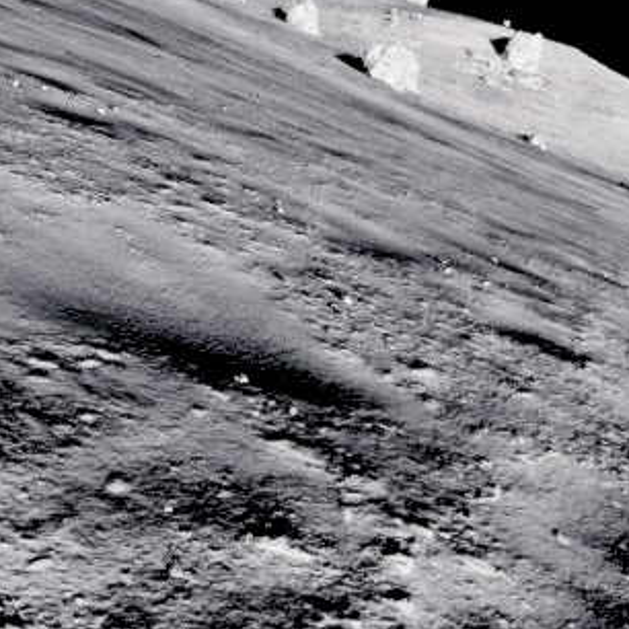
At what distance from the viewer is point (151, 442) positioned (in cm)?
154

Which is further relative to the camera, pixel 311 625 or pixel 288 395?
pixel 288 395

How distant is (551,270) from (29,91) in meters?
4.74

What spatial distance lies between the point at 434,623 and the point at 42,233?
201cm

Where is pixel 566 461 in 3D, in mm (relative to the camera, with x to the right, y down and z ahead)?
(920, 562, 2496)

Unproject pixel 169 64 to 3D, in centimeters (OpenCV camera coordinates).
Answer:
(-210, -339, 983)

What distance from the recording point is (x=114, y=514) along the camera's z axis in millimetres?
1283

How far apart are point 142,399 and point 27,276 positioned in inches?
28.7

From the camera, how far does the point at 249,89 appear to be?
36.6ft

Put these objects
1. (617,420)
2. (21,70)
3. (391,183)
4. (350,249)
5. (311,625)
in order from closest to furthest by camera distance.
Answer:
(311,625)
(617,420)
(350,249)
(21,70)
(391,183)

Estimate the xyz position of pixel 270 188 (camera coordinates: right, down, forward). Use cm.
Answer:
(-34, -85, 487)

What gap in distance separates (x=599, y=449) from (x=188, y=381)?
1780 millimetres

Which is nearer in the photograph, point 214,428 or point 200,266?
point 214,428

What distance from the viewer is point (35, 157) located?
11.0ft

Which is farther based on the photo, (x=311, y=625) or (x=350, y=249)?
(x=350, y=249)

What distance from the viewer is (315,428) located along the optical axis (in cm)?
195

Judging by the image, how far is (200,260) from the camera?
296cm

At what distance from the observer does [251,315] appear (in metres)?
2.60

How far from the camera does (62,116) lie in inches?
174

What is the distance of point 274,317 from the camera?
2.68 metres

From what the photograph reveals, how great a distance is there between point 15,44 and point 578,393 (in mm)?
5720

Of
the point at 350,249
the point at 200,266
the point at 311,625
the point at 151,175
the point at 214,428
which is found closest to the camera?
the point at 311,625

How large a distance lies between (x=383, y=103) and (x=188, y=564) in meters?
24.4
